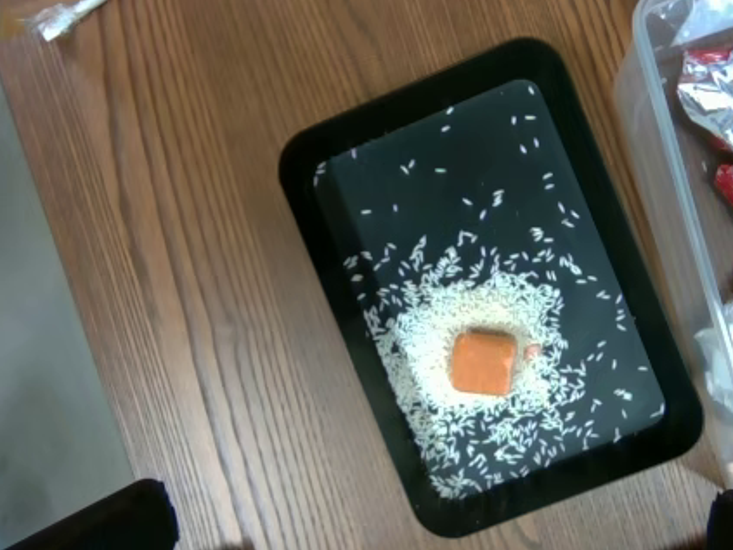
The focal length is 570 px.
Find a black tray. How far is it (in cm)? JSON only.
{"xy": [522, 59], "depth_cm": 36.6}
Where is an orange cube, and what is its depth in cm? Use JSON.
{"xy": [484, 353], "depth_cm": 35.5}
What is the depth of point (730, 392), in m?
0.30
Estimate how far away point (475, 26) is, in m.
0.38
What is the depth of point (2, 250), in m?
1.26
